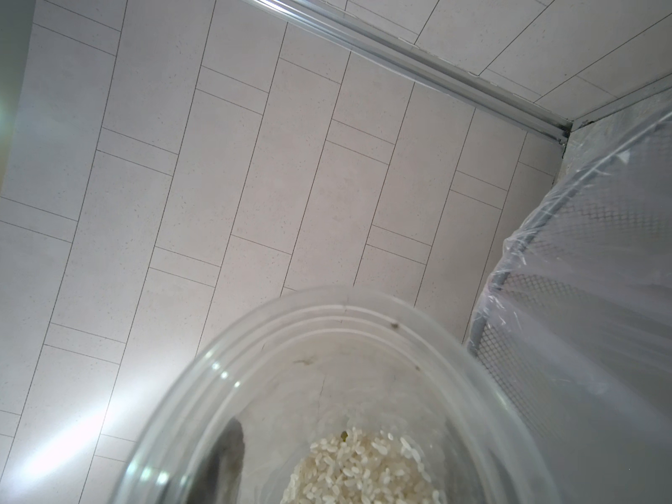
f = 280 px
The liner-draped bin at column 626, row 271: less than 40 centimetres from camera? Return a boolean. True
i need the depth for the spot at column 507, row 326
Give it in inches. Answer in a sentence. From the lens, the spot at column 507, row 326 is about 8 inches away.
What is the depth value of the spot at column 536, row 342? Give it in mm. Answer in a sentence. Seen from the camera, the spot at column 536, row 342 lies at a depth of 186 millimetres.
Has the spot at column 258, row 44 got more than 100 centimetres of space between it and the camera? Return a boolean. False
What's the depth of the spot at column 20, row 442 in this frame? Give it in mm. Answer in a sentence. From the viewpoint of this photo, the spot at column 20, row 442 is 493 millimetres away.
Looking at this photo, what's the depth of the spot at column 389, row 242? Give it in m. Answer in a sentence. The spot at column 389, row 242 lies at roughly 0.57 metres from the camera.
